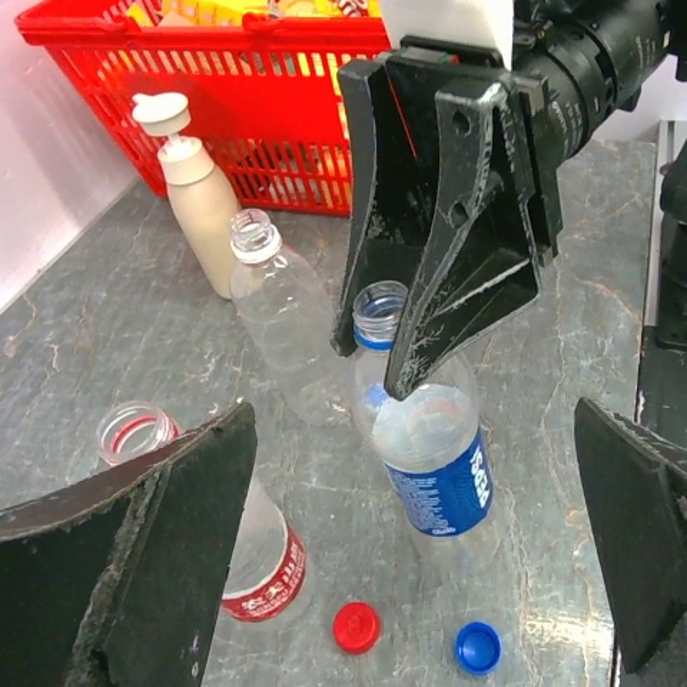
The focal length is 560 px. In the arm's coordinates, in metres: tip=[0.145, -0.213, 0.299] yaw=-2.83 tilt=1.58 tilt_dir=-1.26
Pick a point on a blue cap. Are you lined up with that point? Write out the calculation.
Blue cap: pixel (478, 647)
Spot straight below the gripper: (479, 659)
Error right in the image ≈ 0.000 m
Error up in the image ≈ 0.007 m
Image right, in the arm's axes = (cos(yaw), sin(yaw)) = (cos(-2.83), sin(-2.83)) = (-0.952, -0.307)
Image up, in the arm's axes = (-sin(yaw), cos(yaw)) = (0.307, -0.952)
Move = error right · image right + error up · image up = 0.000 · (-0.952, -0.307) + 0.007 · (0.307, -0.952) = (0.002, -0.007) m
Target = tip + move = (0.145, -0.213) + (0.002, -0.007) = (0.147, -0.220) m
Distance to move = √(0.002² + (-0.007)²) = 0.007 m
Lined up (within 0.02 m)? 0.007 < 0.02, so yes
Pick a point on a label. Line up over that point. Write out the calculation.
Label: pixel (447, 500)
Spot straight below the gripper: (479, 659)
Error right in the image ≈ -0.006 m
Error up in the image ≈ 0.050 m
Image right, in the arm's axes = (cos(yaw), sin(yaw)) = (cos(-2.83), sin(-2.83)) = (-0.952, -0.307)
Image up, in the arm's axes = (-sin(yaw), cos(yaw)) = (0.307, -0.952)
Move = error right · image right + error up · image up = -0.006 · (-0.952, -0.307) + 0.050 · (0.307, -0.952) = (0.021, -0.046) m
Target = tip + move = (0.145, -0.213) + (0.021, -0.046) = (0.166, -0.259) m
Distance to move = √(0.021² + (-0.046)²) = 0.051 m
Lined up already (within 0.02 m)? 0.051 ≥ 0.02, so no
